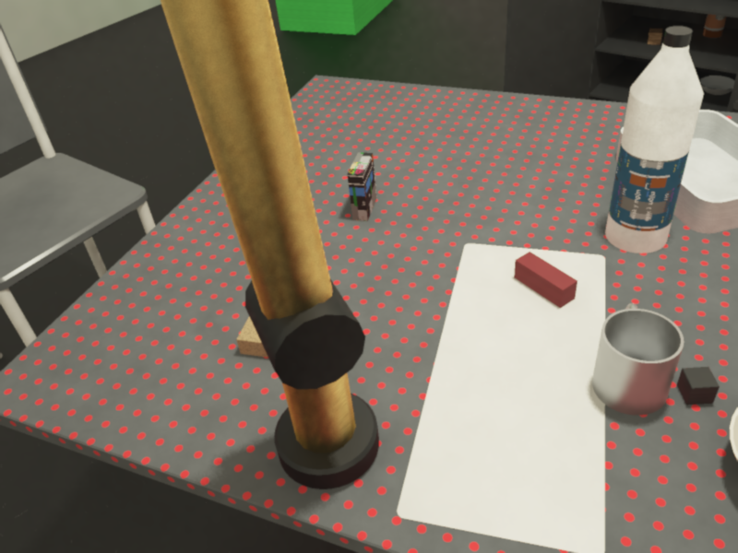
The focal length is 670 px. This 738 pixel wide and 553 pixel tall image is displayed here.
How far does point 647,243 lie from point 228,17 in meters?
0.746

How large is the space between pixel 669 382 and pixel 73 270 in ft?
6.404

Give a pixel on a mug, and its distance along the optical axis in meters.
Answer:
[632,376], 0.724 meters

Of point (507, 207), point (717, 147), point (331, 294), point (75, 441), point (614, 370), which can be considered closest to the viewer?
point (331, 294)

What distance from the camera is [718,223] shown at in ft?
3.244

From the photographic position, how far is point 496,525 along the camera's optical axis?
0.673 meters

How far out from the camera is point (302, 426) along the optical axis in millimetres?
695

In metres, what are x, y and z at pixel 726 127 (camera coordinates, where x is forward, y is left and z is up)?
(1.147, -0.615, 0.256)

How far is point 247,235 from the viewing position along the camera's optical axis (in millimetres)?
534

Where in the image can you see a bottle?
(655,147)

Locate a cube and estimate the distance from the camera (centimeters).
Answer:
(697, 385), 74.8 centimeters

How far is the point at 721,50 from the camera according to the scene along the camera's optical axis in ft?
6.481

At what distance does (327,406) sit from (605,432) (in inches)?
12.54

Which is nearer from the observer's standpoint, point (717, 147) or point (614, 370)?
point (614, 370)

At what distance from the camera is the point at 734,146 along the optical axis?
113.8 centimetres

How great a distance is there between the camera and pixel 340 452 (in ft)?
2.348

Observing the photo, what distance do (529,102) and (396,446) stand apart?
0.883m

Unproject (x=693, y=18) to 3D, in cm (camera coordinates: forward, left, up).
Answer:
(214.2, -104.2, 82.9)

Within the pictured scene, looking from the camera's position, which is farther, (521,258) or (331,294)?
(521,258)

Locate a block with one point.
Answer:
(545,279)

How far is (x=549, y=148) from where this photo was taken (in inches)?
48.36
